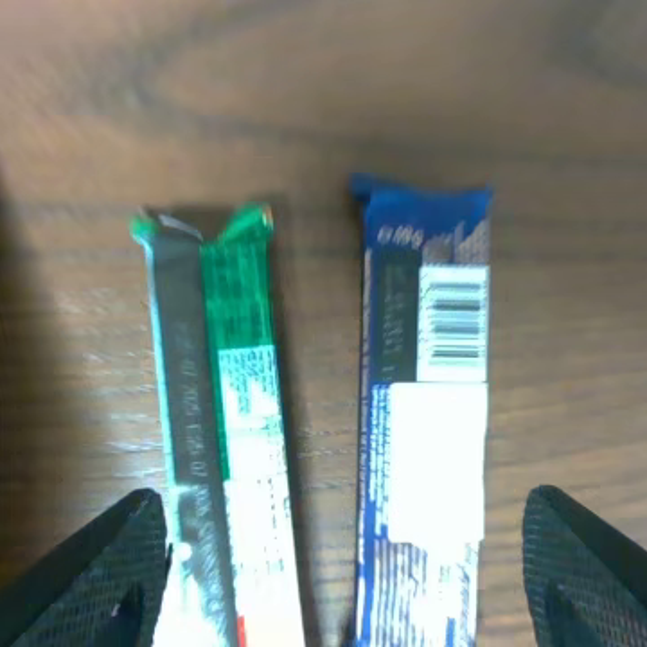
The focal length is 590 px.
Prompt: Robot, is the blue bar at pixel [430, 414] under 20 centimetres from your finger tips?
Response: yes

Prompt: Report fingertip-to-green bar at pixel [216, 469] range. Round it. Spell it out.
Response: seven centimetres

